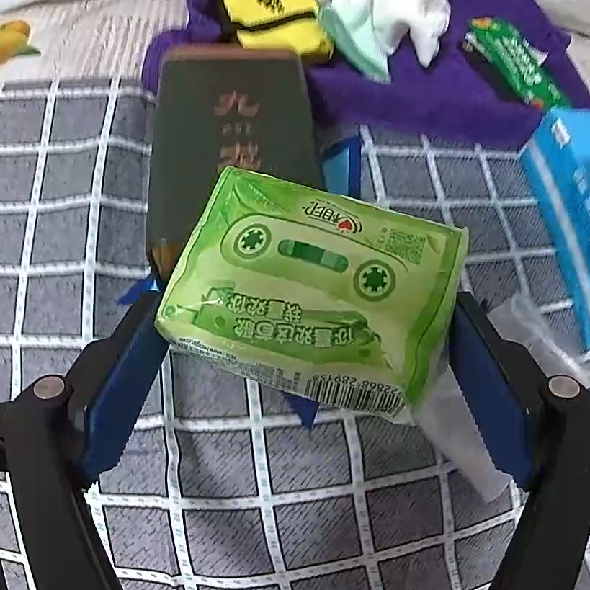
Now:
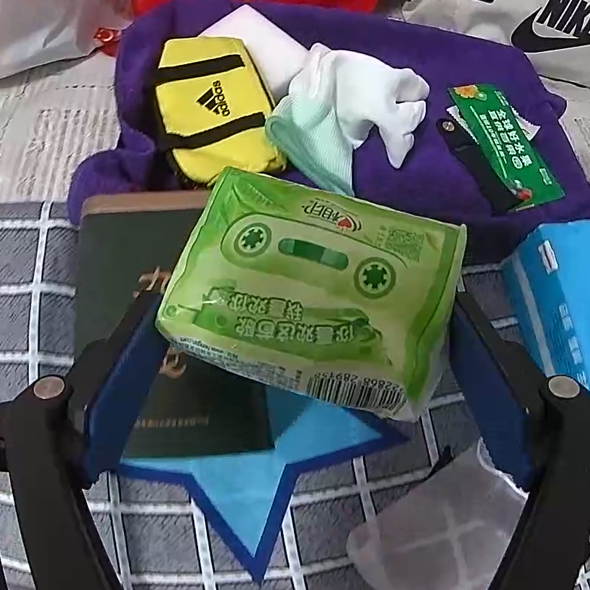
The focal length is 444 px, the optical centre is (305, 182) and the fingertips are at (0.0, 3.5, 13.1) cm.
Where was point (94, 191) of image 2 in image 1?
[174, 46]
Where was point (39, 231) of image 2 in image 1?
[108, 99]
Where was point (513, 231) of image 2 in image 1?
[529, 117]
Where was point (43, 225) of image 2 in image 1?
[113, 93]
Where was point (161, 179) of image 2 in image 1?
[233, 45]
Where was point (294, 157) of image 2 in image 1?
[340, 42]
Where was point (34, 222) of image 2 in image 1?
[104, 90]
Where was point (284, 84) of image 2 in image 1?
out of view
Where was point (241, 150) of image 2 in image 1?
[296, 35]
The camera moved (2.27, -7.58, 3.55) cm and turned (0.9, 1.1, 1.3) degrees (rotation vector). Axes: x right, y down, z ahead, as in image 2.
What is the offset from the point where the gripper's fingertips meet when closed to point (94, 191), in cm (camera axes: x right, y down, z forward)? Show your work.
Match in image 1: (174, 46)
Lens distortion: too large to triangulate
Estimated depth ≈ 20.4 cm
Right of the camera ≈ -10.6 cm
Down from the camera ≈ 0.4 cm
Offset = (right, down, depth) - fingertips = (-10.6, 0.4, 20.4) - (0.0, 3.5, 13.1) = (-10.6, -3.1, 7.3) cm
Between the fingers? no
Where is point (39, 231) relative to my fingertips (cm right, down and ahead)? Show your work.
Match in image 1: (108, 99)
Lens distortion: too large to triangulate
Estimated depth ≈ 22.4 cm
Right of the camera ≈ -15.5 cm
Down from the camera ≈ 2.9 cm
Offset = (right, down, depth) - fingertips = (-15.5, 2.9, 22.4) - (0.0, 3.5, 13.1) = (-15.5, -0.6, 9.3) cm
Between the fingers? no
